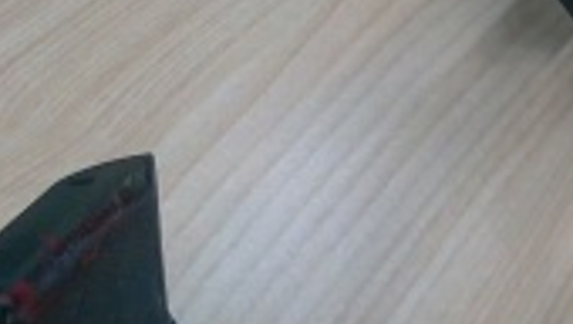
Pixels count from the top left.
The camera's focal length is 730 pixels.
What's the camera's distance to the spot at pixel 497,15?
22.4 cm
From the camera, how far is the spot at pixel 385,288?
16.2 cm
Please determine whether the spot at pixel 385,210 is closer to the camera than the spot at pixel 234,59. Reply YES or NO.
YES
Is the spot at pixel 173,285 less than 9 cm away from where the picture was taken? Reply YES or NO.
NO
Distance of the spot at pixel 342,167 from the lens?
18.5 cm
